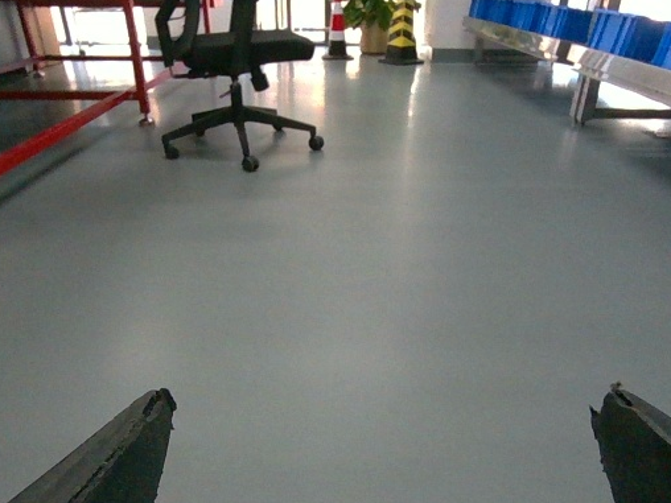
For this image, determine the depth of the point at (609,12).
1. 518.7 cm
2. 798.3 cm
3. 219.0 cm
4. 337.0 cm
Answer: 3
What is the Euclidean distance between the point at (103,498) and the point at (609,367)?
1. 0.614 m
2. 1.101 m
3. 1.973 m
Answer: 2
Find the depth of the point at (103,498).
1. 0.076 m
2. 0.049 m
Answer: 1
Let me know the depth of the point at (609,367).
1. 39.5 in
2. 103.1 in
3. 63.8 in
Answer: 1
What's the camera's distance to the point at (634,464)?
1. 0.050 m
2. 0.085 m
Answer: 2
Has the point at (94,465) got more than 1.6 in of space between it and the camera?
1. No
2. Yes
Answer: 2
